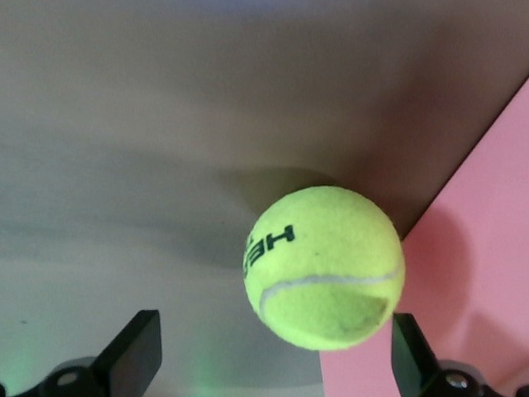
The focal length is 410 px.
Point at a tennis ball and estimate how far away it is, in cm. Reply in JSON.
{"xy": [323, 257], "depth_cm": 14.3}
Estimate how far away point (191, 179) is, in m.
0.163
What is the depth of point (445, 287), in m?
0.181
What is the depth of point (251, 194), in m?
0.175
